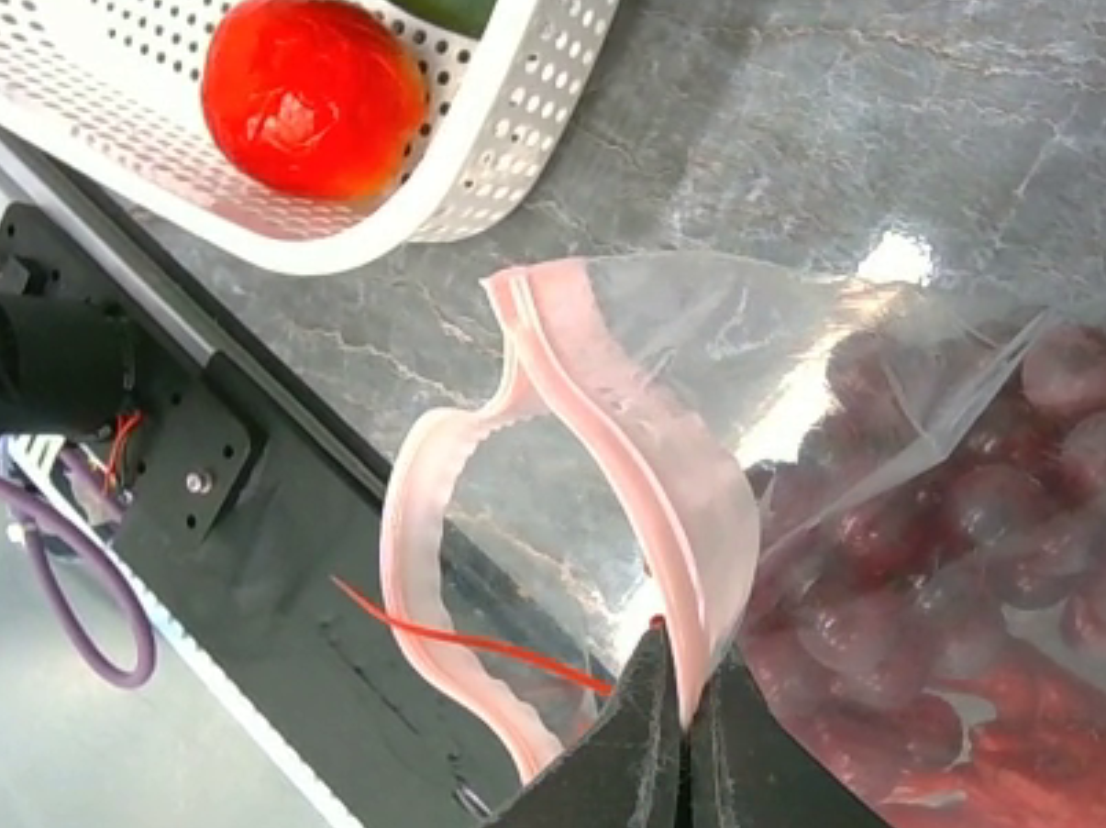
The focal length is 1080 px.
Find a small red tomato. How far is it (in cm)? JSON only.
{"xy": [315, 97], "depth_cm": 37.9}
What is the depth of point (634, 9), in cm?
39.4
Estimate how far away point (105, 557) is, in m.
0.52
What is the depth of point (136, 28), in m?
0.49
